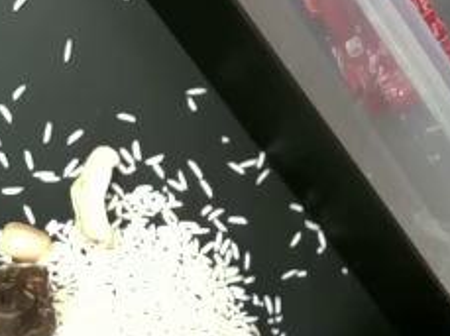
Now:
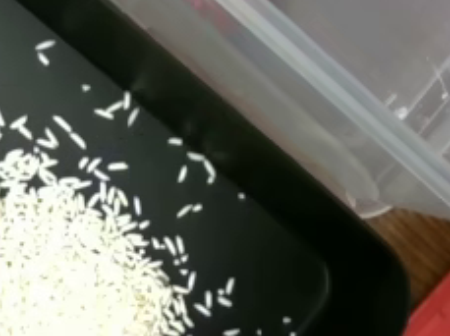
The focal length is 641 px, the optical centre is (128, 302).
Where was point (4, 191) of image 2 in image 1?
[126, 223]
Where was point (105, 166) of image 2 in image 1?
[225, 217]
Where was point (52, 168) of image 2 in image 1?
[175, 209]
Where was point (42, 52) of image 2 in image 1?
[192, 97]
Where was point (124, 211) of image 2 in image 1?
[234, 263]
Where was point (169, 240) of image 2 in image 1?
[269, 299]
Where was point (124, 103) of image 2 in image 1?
[258, 161]
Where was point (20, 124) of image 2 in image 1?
[155, 162]
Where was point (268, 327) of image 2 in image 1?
out of view
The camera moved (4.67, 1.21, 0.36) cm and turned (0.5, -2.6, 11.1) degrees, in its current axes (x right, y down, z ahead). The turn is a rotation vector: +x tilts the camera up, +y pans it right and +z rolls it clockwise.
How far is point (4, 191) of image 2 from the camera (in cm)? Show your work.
In image 1: (126, 223)
Lens distortion: small
Without the rotation = (126, 223) rotated by (-0.5, 2.6, -11.1) degrees = (140, 228)
Disparity in x = 140 - 4 = 136 px
Pixels from centre = 140 - 128 = 12 px
Depth = (focal length * move right - pixels from centre * move ahead) / disparity = (641 * 4.67 - 12 * 0.36) / 136 = (2993.47 - 4.32) / 136 = 2989.15 / 136 = 22.0 cm
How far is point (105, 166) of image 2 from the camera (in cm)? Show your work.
In image 1: (225, 217)
Lens distortion: small
Without the rotation = (225, 217) rotated by (-0.5, 2.6, -11.1) degrees = (237, 202)
Disparity in x = 237 - 105 = 132 px
Pixels from centre = 237 - 128 = 109 px
Depth = (focal length * move right - pixels from centre * move ahead) / disparity = (641 * 4.67 - 109 * 0.36) / 132 = (2993.47 - 39.24) / 132 = 2954.23 / 132 = 22.4 cm
